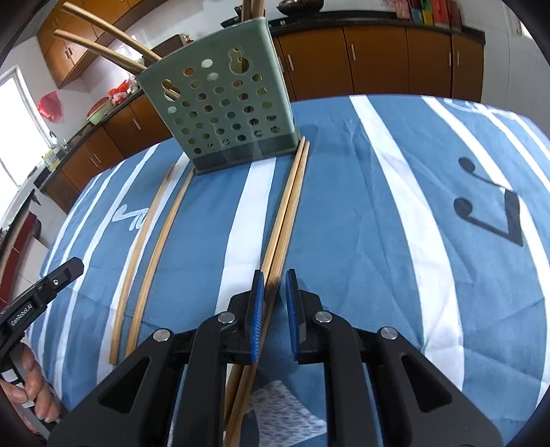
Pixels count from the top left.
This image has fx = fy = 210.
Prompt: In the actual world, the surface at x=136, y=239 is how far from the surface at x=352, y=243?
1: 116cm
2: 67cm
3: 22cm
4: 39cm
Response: 3

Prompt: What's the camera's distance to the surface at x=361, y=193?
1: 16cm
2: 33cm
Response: 1

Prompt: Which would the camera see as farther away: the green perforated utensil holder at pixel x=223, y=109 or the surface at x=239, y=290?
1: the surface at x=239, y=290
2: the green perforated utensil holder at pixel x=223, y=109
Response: 2

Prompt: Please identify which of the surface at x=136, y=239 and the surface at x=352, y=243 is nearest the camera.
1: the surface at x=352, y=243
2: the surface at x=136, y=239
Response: 1

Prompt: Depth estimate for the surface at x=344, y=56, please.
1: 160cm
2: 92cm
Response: 2

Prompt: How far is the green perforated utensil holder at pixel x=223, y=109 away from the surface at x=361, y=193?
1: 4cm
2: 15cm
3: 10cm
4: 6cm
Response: 2

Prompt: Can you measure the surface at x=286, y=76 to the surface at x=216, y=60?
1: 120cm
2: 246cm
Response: 1

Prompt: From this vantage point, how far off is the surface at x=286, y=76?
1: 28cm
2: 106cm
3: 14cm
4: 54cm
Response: 2

